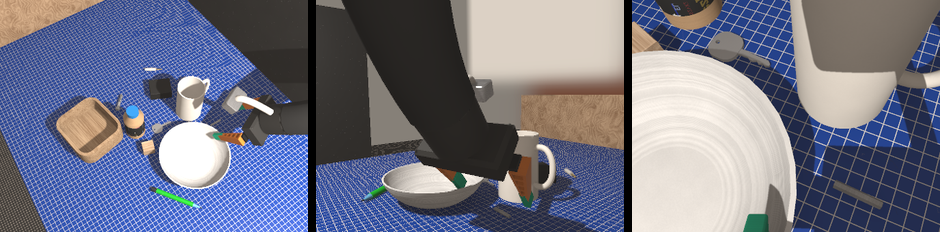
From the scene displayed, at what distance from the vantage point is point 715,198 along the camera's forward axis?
6.61 inches

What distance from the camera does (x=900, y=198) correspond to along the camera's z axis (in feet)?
0.528

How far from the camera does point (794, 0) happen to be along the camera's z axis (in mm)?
113

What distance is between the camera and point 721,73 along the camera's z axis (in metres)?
0.166

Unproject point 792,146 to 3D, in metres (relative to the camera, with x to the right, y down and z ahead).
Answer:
(0.005, 0.022, 0.183)

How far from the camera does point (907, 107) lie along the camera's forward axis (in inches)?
7.43

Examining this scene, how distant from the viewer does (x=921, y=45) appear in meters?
0.212

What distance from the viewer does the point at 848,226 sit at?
0.514ft

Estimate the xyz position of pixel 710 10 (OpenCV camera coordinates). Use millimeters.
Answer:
(-65, -90, 232)

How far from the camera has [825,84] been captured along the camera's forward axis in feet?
0.466

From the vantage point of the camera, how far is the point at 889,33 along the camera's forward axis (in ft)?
0.329

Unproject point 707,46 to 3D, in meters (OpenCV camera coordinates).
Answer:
(-0.067, -0.058, 0.229)
